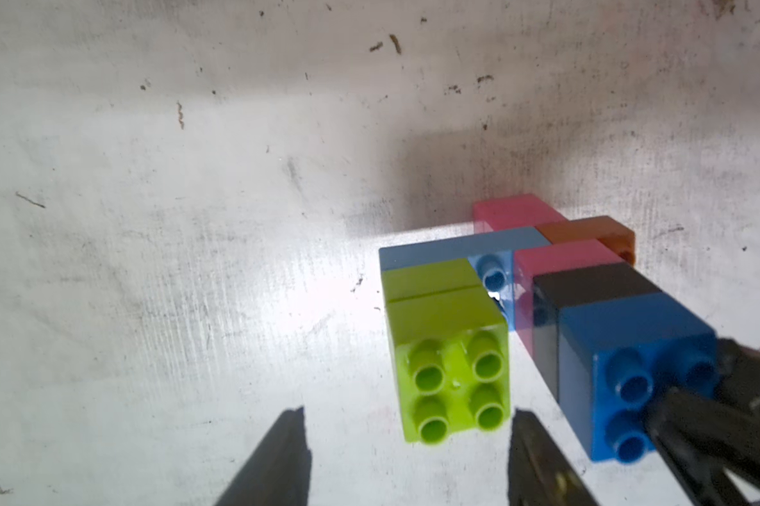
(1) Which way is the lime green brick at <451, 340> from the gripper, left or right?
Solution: right
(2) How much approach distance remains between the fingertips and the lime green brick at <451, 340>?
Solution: 2.6 centimetres
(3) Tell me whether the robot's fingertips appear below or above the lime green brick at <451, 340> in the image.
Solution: below
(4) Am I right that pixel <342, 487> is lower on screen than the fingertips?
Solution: yes
